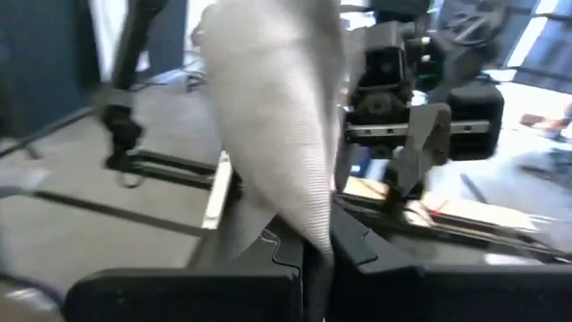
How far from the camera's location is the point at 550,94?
4.125m

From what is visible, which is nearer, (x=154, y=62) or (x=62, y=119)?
(x=62, y=119)

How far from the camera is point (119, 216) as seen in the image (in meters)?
1.583

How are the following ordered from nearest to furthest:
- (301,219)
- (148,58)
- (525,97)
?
(301,219) < (148,58) < (525,97)

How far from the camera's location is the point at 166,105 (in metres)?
3.047

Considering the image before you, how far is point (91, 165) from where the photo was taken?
193.3cm

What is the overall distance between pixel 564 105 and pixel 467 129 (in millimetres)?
5524

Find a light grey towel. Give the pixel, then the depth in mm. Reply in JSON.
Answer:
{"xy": [278, 117], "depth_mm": 89}

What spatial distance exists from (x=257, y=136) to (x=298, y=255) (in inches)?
1.61

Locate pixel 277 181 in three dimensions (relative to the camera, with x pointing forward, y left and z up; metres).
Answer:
(0.087, 0.002, -0.007)

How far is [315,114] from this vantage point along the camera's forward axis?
91 mm

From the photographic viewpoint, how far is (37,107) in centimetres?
203.4

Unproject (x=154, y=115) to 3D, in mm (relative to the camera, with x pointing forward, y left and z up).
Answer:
(2774, 1244, 407)

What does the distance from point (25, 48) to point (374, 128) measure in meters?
2.442

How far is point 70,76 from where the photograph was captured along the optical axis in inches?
87.49

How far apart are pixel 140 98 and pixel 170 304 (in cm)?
343.8

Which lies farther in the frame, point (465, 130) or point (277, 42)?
point (465, 130)

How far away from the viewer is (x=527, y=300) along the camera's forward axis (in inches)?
1.41
